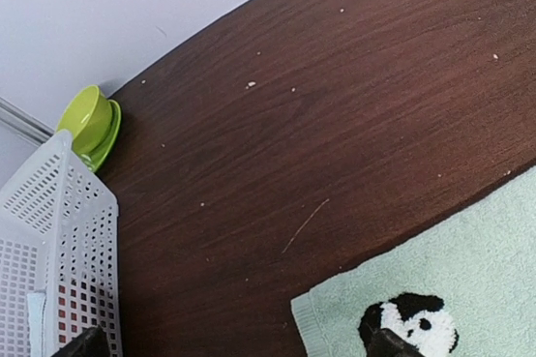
**Question:** Gripper needs to go left or right to reach the towel at <453, 289>?
**Answer:** Right

**Question:** What is the depth gap between the gripper fingertips and the towel at <453, 289>, along the approach direction only?
**Answer:** 65 mm

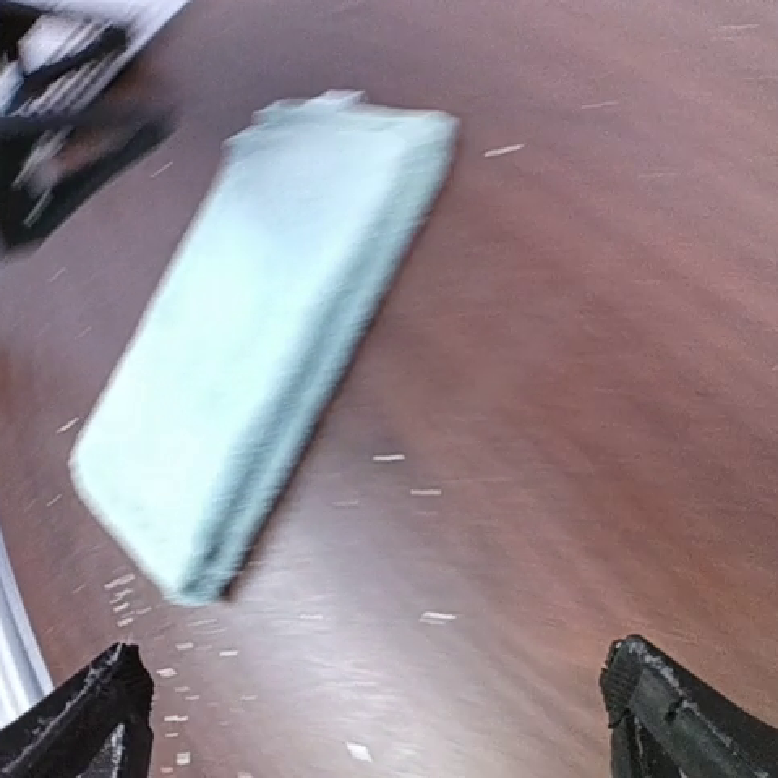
**Question:** Gripper needs to go left or right to reach the towel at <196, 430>?
**Answer:** Left

**Question:** What is the depth gap between the gripper fingertips and the towel, along the approach direction only?
**Answer:** 159 mm

